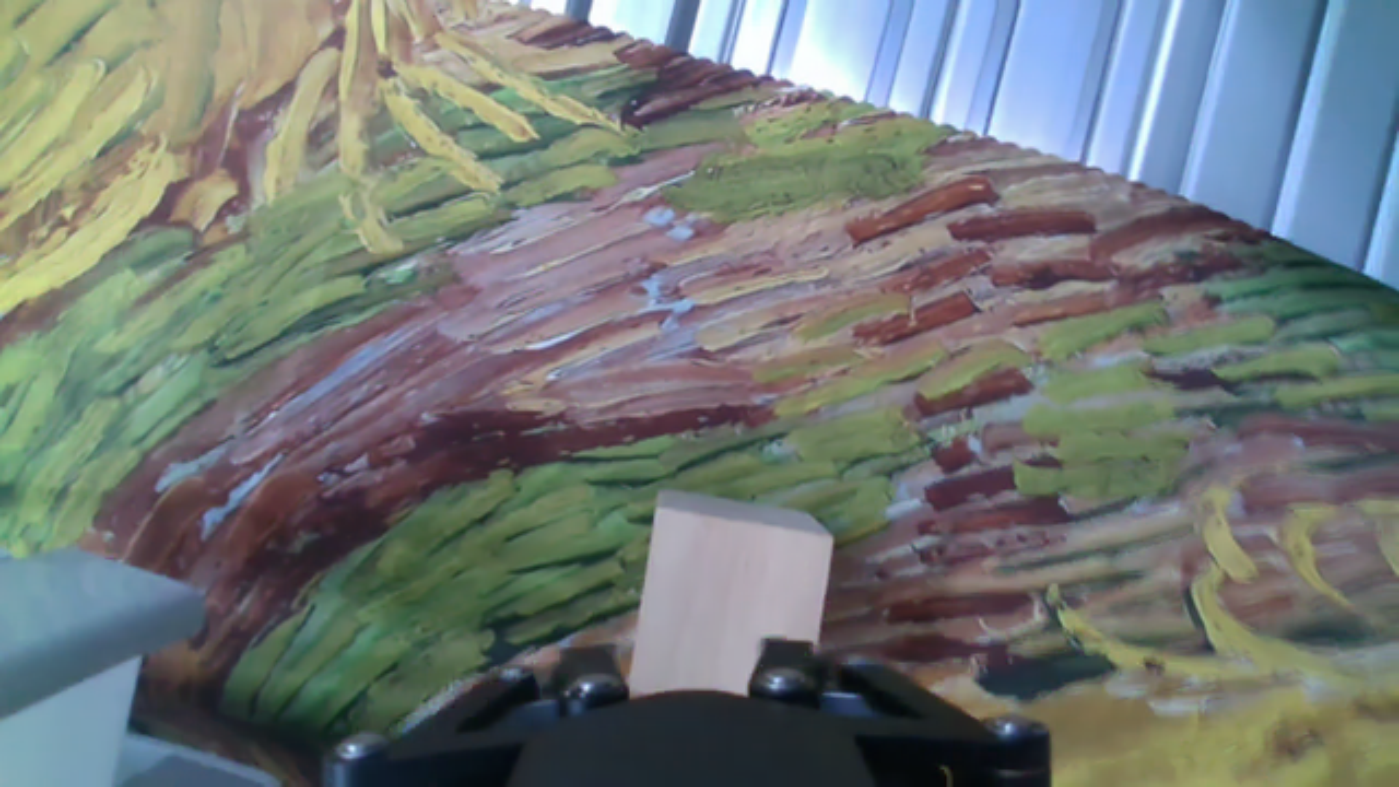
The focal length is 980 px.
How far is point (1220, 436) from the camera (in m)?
0.38
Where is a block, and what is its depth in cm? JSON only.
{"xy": [739, 556], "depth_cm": 32.3}
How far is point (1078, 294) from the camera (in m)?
0.38
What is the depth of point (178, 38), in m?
0.38
